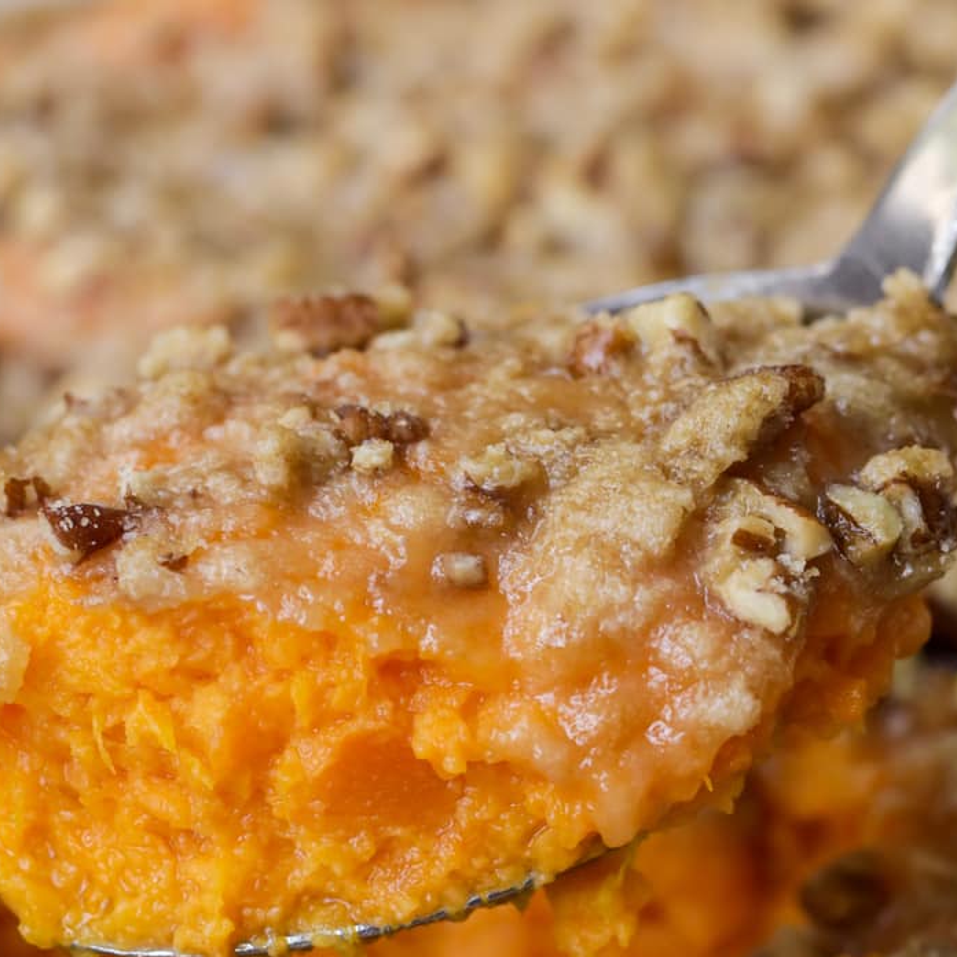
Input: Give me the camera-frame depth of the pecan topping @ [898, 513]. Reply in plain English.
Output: The pecan topping @ [898, 513] sits 239 mm from the camera.
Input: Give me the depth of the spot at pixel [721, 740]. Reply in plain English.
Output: The spot at pixel [721, 740] sits 231 mm from the camera.
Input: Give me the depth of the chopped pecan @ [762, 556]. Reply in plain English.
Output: The chopped pecan @ [762, 556] sits 232 mm from the camera.
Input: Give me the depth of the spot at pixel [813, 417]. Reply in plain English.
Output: The spot at pixel [813, 417] sits 244 mm from the camera.
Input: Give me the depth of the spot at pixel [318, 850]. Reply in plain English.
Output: The spot at pixel [318, 850] sits 241 mm from the camera.
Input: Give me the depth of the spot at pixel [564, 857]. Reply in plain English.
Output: The spot at pixel [564, 857] sits 240 mm from the camera.
